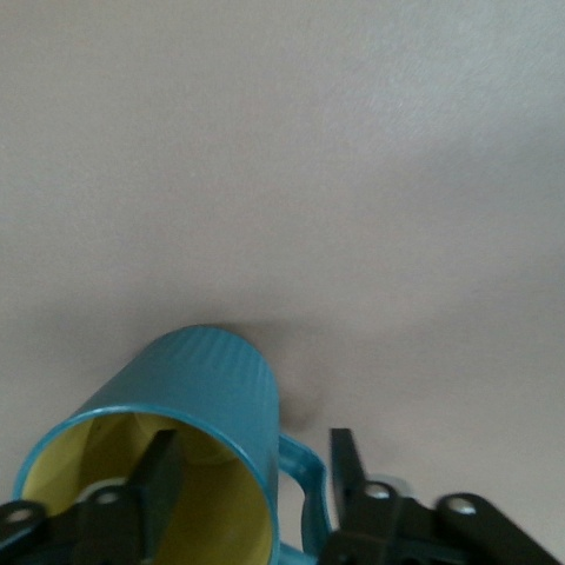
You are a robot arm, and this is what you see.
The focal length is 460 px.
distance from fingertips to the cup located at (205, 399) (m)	0.036
